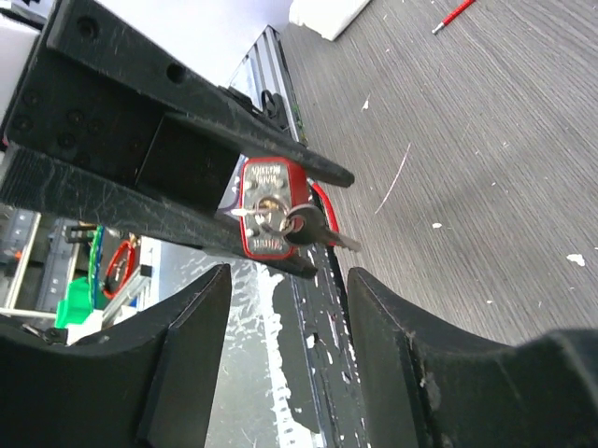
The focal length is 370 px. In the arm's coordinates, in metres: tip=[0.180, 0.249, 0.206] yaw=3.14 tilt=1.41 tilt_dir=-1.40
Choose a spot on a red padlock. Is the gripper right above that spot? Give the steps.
Red padlock: at (275, 186)
Where the gripper would land: (288, 272)
Error right in the image ≈ 0.027 m, after correcting for the viewing angle (in raw pixels, the point is left of the landing spot)
Error up in the image ≈ 0.015 m
Image right, in the arm's axes = (cos(yaw), sin(yaw)) = (cos(3.14), sin(3.14)) = (-1.000, 0.002)
Image up, in the arm's axes = (-sin(yaw), cos(yaw)) = (-0.002, -1.000)
Move = error right · image right + error up · image up = 0.027 · (-1.000, 0.002) + 0.015 · (-0.002, -1.000) = (-0.027, -0.015) m
Target = tip + move = (0.180, 0.249) + (-0.027, -0.015) = (0.153, 0.234) m
Distance to move = √((-0.027)² + (-0.015)²) = 0.031 m
Lined up (within 0.02 m)? 0.031 ≥ 0.02, so no
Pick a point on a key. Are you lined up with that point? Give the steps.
Key: at (314, 232)
Where the gripper would land: (288, 272)
Error right in the image ≈ 0.031 m
Error up in the image ≈ 0.001 m
Image right, in the arm's axes = (cos(yaw), sin(yaw)) = (cos(3.14), sin(3.14)) = (-1.000, 0.002)
Image up, in the arm's axes = (-sin(yaw), cos(yaw)) = (-0.002, -1.000)
Move = error right · image right + error up · image up = 0.031 · (-1.000, 0.002) + 0.001 · (-0.002, -1.000) = (-0.031, -0.001) m
Target = tip + move = (0.180, 0.249) + (-0.031, -0.001) = (0.149, 0.248) m
Distance to move = √((-0.031)² + (-0.001)²) = 0.031 m
Lined up (within 0.02 m)? 0.031 ≥ 0.02, so no
